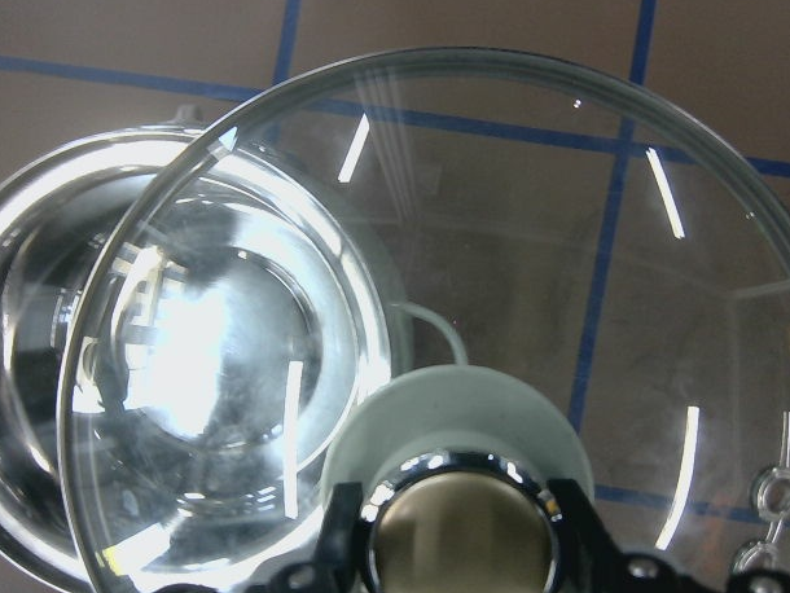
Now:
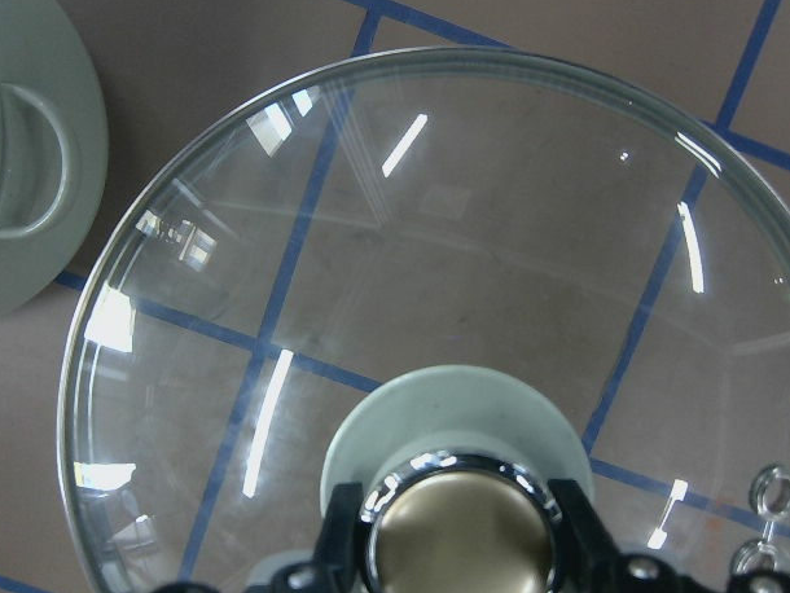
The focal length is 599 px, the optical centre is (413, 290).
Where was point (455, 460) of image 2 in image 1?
moved
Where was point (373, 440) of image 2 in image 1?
moved
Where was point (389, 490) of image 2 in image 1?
moved
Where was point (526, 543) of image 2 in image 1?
moved
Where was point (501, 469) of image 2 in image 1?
moved
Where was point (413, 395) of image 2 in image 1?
moved
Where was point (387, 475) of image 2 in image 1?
moved
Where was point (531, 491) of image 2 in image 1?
moved
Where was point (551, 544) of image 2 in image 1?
on the gripper
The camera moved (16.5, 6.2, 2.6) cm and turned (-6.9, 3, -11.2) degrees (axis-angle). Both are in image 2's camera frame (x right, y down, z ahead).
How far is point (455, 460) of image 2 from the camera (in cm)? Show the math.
In image 1: it moved, so can't triangulate
Depth by eye ≈ 13.3 cm
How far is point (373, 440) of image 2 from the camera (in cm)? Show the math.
In image 1: it moved, so can't triangulate
Depth by eye ≈ 15.4 cm
